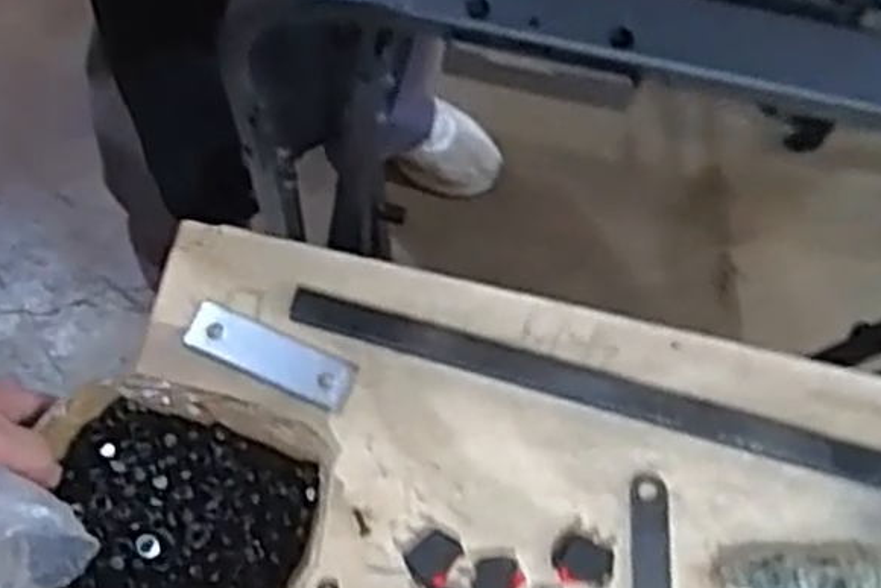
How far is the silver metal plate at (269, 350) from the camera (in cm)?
68.5
